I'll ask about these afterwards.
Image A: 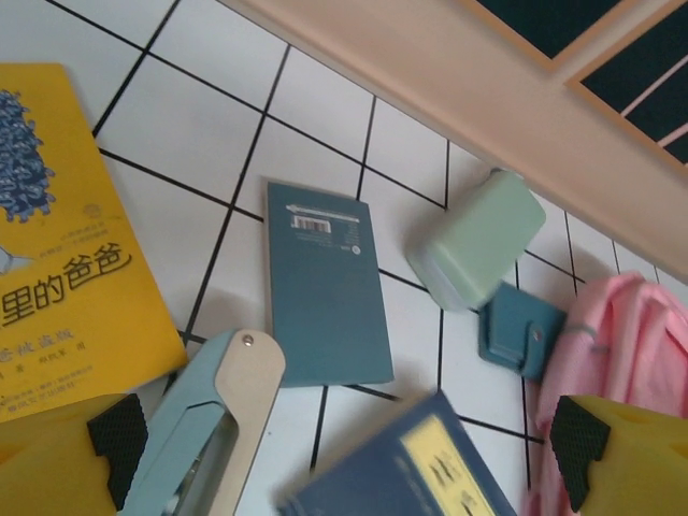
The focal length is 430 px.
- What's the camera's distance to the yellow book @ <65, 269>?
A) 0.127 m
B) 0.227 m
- B
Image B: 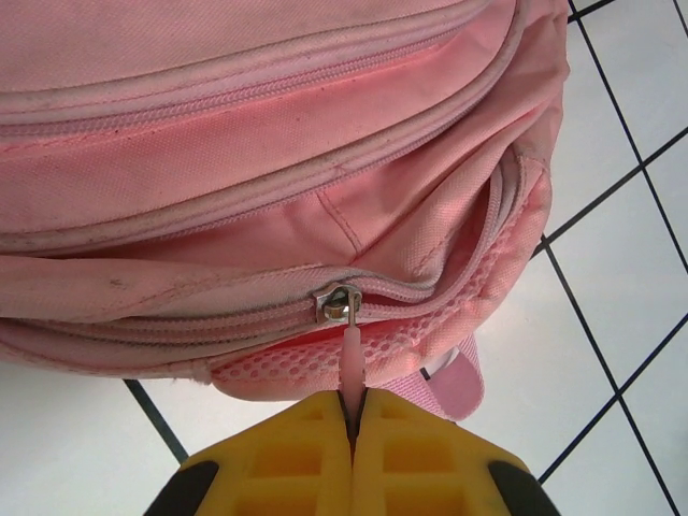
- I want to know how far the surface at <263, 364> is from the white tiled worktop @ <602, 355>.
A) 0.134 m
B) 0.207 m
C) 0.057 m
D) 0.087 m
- B
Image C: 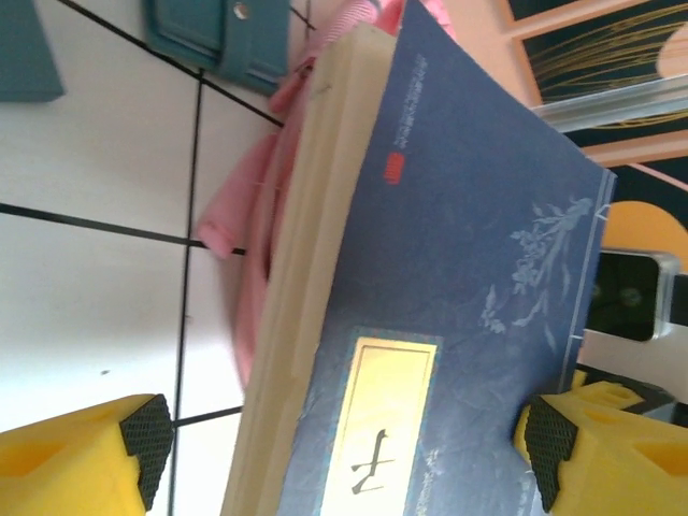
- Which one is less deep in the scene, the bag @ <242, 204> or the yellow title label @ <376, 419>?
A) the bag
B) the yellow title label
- B
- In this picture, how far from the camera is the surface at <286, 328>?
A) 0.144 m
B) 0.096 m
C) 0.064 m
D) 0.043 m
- B
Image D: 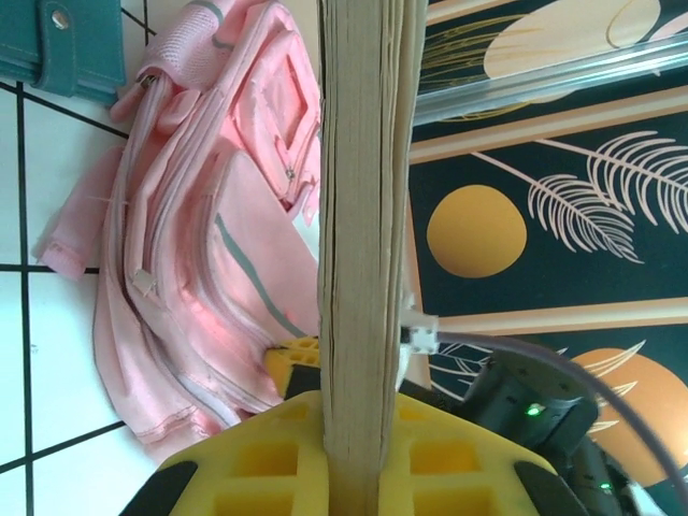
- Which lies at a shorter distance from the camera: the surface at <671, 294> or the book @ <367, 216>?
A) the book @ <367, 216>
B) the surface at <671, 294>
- A
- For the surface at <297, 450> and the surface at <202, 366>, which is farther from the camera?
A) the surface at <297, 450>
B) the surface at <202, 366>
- B
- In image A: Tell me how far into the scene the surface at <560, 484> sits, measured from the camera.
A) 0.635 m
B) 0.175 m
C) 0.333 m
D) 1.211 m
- C
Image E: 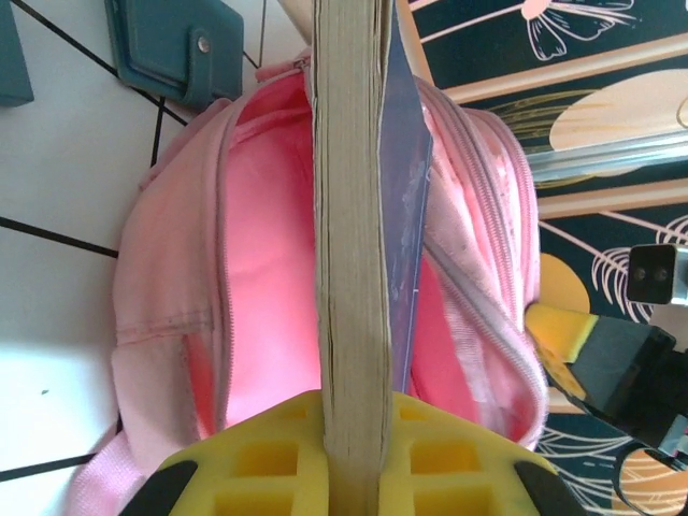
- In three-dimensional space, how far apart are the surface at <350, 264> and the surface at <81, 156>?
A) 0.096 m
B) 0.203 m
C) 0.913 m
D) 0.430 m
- B
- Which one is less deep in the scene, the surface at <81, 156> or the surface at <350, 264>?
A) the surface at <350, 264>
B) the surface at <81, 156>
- A
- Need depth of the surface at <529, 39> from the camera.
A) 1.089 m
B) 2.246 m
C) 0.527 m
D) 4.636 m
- C
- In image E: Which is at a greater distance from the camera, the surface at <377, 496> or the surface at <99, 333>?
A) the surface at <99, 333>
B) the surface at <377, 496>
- A
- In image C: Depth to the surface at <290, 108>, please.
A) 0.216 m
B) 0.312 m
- B
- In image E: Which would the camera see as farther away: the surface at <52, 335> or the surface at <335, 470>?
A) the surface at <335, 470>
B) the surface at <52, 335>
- B
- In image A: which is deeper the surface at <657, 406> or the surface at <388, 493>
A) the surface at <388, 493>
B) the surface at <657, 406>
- B
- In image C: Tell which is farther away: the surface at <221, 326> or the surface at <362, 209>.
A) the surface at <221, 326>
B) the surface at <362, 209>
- A
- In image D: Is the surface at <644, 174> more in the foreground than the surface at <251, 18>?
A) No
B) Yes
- A
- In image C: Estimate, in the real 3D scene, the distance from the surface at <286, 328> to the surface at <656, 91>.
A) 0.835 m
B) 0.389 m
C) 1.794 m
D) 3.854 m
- A
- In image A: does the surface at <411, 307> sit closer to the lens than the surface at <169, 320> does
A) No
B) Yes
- A
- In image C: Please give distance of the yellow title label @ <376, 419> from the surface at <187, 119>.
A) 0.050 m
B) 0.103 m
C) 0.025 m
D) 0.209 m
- D
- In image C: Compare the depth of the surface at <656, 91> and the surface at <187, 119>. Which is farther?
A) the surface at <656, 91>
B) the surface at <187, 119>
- A
